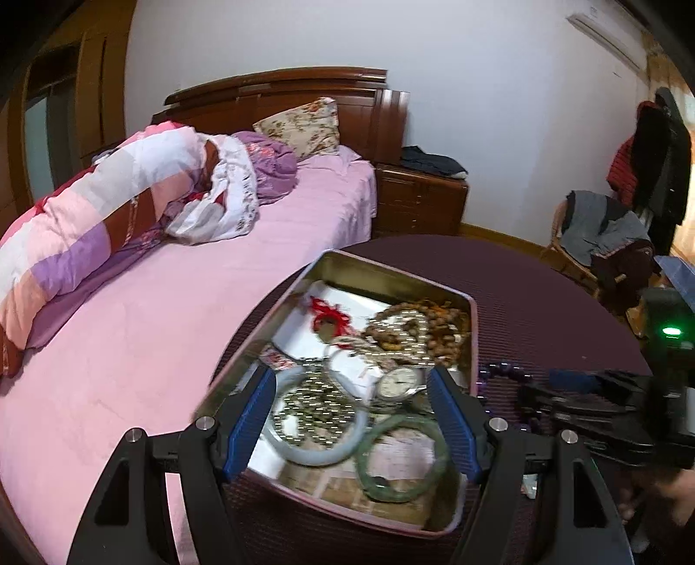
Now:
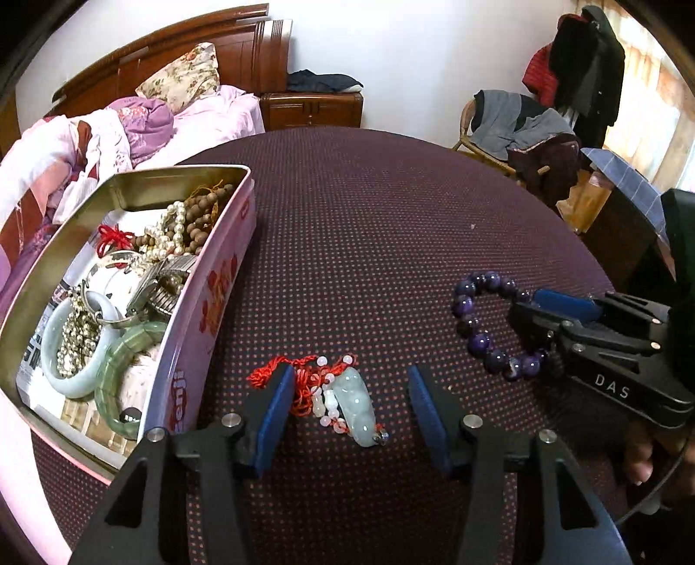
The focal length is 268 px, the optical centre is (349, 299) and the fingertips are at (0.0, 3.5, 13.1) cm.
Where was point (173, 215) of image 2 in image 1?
[410, 321]
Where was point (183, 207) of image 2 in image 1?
[423, 319]
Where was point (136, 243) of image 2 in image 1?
[362, 331]
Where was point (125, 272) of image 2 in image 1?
[350, 354]
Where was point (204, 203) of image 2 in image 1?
[441, 321]
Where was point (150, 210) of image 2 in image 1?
[353, 294]
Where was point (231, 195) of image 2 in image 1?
[464, 322]
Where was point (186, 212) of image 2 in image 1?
[426, 324]
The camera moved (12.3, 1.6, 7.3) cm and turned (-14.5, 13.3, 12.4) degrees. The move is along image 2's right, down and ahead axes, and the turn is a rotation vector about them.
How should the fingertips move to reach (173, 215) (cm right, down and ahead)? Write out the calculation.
Match in image 1: (410, 321)
Lens distortion: too large to triangulate
Estimated depth ≈ 15.5 cm
Right of the camera ≈ -12.7 cm
Down from the camera ≈ -6.1 cm
From the fingertips = (right, down, depth) - fingertips = (-12.7, -6.1, 15.5) - (0.0, 3.5, 13.1) = (-12.7, -9.6, 2.4) cm
If I closed now, would that point be between the fingertips? no
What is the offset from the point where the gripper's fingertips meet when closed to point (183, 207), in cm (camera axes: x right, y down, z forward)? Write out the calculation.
Match in image 1: (423, 319)
Lens distortion: too large to triangulate
Estimated depth ≈ 15.5 cm
Right of the camera ≈ -11.8 cm
Down from the camera ≈ -6.5 cm
From the fingertips = (right, down, depth) - fingertips = (-11.8, -6.5, 15.5) - (0.0, 3.5, 13.1) = (-11.8, -10.0, 2.4) cm
If I closed now, would that point be between the fingertips? no
